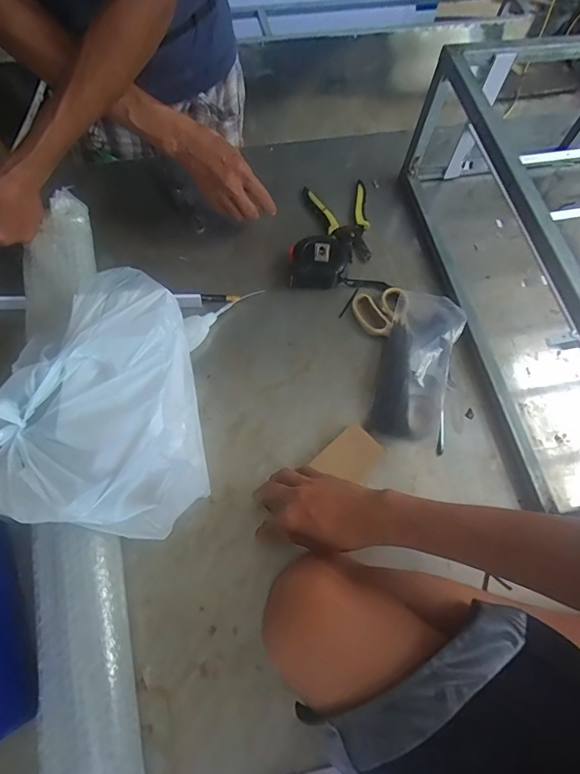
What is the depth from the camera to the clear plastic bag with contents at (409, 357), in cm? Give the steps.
Opposite edges: (435, 295), (398, 440)
Actual size across the line of sight ~ 20.6 cm
Size in the image = sqrt((435 - 398)**2 + (440 - 295)**2) = 150 px
Focal length ~ 430 px
Depth = focal length * actual size / size in the image = 430 * 20.6 / 150 = 59.1 cm
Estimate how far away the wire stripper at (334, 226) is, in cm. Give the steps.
Opposite edges: (360, 180), (360, 262)
Actual size across the line of sight ~ 13.4 cm
Size in the image = 262 - 180 = 82 px
Depth = focal length * actual size / size in the image = 430 * 13.4 / 82 = 70.3 cm
